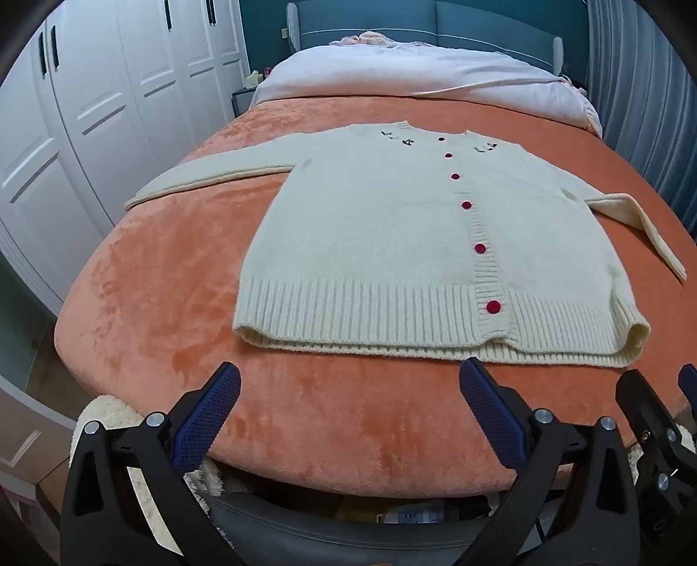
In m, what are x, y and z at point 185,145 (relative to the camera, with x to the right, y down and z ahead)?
(-0.891, -0.758, 1.130)

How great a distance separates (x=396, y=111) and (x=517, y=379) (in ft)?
2.447

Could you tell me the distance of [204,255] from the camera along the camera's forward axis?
0.283m

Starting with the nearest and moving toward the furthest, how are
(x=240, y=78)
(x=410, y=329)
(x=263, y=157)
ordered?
(x=410, y=329) < (x=263, y=157) < (x=240, y=78)

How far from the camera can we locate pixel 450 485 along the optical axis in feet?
0.451

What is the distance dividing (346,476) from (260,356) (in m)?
0.114

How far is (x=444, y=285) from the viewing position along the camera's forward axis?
0.228 meters

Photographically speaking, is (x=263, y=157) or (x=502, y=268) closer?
(x=502, y=268)

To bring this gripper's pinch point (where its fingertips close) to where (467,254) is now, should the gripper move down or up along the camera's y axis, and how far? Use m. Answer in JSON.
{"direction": "up", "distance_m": 0.064}

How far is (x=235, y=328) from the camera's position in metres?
0.188

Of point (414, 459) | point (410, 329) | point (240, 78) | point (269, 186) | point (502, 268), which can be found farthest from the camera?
point (240, 78)

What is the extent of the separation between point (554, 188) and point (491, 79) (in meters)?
0.807

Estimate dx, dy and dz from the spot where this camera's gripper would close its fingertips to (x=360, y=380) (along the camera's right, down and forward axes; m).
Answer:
(0.009, 0.036, 0.060)

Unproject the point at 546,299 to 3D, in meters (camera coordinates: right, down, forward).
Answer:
(0.195, 0.015, 0.212)

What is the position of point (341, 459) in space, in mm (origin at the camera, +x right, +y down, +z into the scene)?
(-4, 120, 156)

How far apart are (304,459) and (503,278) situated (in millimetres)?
231

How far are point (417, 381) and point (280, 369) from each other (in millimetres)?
105

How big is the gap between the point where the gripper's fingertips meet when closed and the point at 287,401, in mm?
85

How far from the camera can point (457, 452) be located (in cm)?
15.1

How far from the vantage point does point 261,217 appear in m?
0.325

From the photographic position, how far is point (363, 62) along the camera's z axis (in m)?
0.750

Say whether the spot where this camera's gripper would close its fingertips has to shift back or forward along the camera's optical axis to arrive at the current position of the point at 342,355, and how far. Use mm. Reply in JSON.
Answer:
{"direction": "forward", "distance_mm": 73}

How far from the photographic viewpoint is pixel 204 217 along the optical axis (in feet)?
1.106

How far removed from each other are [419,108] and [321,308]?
2.511 ft

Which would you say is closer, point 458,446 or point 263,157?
point 458,446

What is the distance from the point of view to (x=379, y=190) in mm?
334
